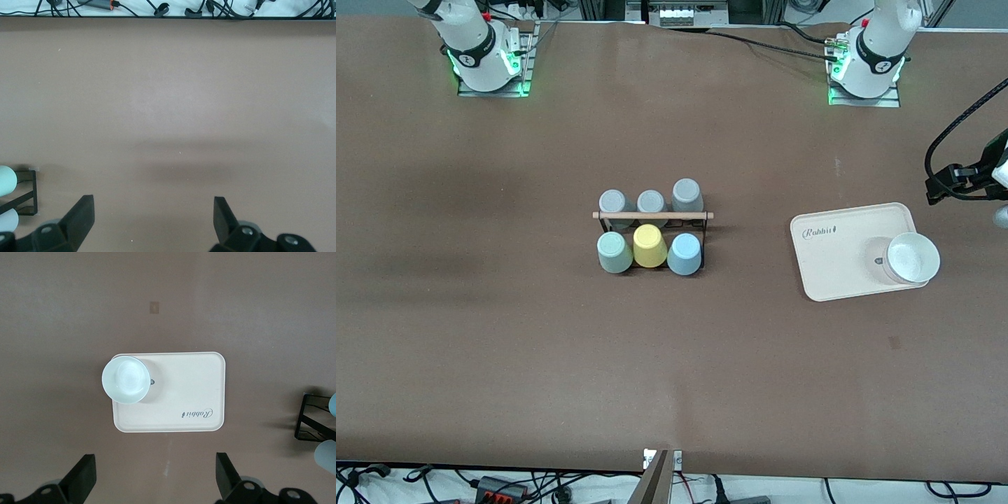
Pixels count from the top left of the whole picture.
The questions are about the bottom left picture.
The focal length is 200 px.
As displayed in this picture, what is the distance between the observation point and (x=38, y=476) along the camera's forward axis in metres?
0.614

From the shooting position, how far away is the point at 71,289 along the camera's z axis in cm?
51.7

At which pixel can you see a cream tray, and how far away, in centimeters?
(178, 404), 56.5 centimeters

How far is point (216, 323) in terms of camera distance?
0.525 metres

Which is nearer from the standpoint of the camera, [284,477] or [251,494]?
[251,494]

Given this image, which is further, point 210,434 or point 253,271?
point 210,434

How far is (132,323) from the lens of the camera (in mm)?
530

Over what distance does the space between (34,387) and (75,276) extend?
322 millimetres

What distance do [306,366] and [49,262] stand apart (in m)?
0.720

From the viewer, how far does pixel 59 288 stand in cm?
51.7

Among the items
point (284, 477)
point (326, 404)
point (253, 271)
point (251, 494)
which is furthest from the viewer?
point (284, 477)

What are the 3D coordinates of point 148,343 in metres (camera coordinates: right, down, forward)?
(-0.055, -0.097, 0.538)

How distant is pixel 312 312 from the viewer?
0.515m

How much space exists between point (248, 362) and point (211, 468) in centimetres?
32.7

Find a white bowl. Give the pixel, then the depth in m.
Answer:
(126,378), 0.536 m

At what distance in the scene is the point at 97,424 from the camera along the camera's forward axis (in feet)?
1.906

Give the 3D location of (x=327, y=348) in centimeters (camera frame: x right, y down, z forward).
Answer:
(41.7, -8.4, 53.1)

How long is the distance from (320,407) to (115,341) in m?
0.590

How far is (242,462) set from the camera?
0.593 m
